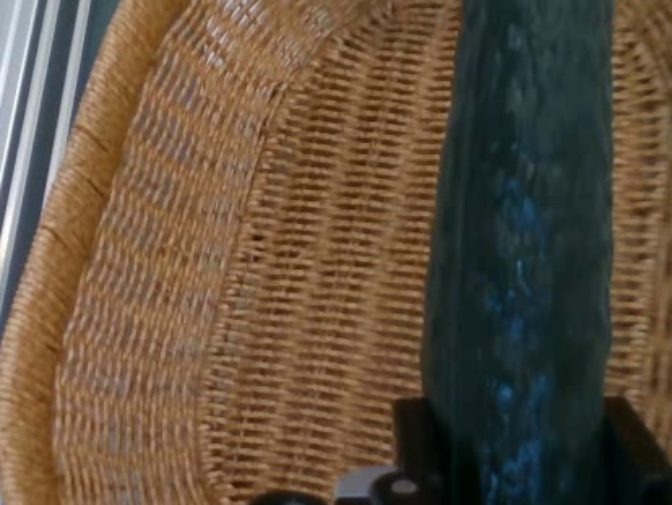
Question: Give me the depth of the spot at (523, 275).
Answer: approximately 0.156 meters

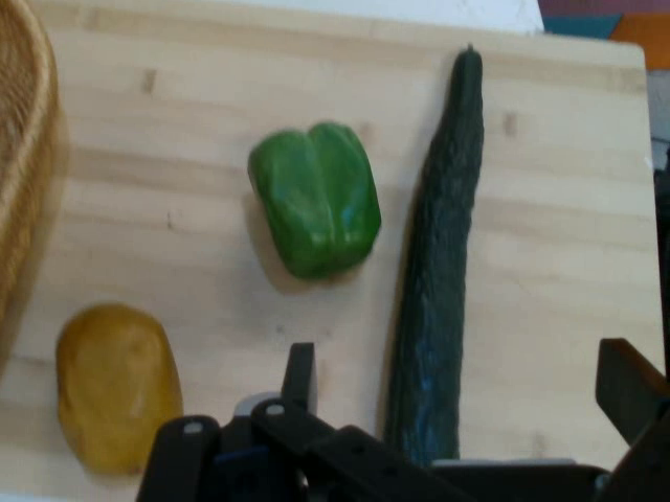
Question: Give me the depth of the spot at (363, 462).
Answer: approximately 0.103 meters

